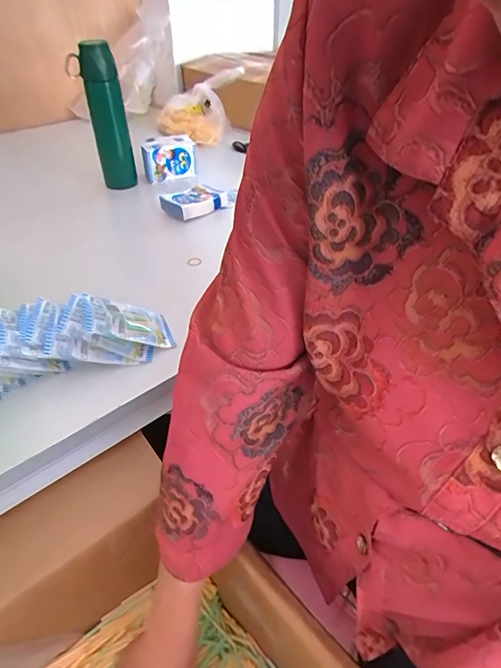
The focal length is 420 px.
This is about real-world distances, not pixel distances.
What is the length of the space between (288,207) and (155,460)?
0.329 m

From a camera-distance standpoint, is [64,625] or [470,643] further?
[64,625]

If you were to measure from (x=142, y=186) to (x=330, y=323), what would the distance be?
86.7cm

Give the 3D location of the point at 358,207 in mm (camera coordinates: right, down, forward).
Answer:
(56, -65, 220)

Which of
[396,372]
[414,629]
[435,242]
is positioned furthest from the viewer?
[414,629]

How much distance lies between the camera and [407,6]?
0.175 m

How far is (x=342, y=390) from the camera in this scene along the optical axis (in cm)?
27.9

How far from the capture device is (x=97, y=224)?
128.4 cm

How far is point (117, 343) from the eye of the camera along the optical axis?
480 millimetres

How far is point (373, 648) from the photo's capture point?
1.311ft

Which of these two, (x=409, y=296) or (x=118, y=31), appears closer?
(x=409, y=296)

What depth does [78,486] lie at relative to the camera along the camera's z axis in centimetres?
42.9

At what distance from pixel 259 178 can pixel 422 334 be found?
127 mm

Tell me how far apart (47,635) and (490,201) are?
529mm

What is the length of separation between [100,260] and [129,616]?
1.169m

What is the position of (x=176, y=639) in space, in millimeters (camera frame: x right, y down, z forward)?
(-64, 263, 365)

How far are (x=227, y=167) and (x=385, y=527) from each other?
109.3 centimetres

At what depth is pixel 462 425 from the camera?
0.236 metres

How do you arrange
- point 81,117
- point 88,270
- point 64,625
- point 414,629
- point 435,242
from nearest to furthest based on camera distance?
point 435,242 < point 414,629 < point 64,625 < point 88,270 < point 81,117

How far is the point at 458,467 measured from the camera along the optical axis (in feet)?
0.782

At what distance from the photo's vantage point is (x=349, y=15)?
18.7cm

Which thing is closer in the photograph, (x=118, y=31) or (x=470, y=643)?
(x=470, y=643)

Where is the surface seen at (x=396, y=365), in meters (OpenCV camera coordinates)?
(0.084, 0.018, 0.245)
